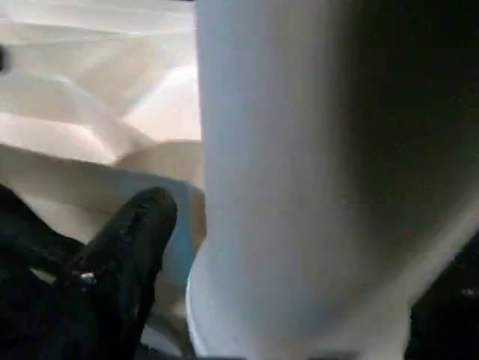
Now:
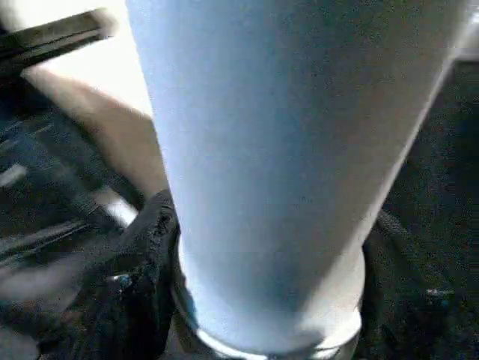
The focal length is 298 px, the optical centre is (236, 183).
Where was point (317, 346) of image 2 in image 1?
out of view
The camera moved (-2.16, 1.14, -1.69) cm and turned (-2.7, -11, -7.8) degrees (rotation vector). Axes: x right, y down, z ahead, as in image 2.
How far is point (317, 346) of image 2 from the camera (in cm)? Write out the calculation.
In image 1: out of view, so can't triangulate
Depth ≈ 7.7 cm
